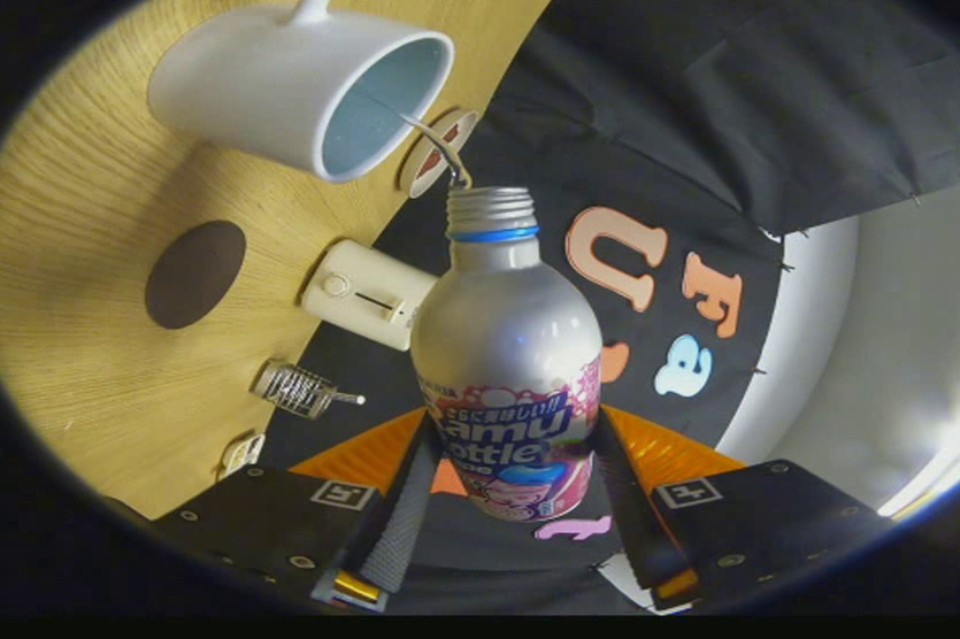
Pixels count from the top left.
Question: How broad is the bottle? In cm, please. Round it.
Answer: Approximately 6 cm.

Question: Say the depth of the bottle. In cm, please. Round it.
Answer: That's 10 cm.

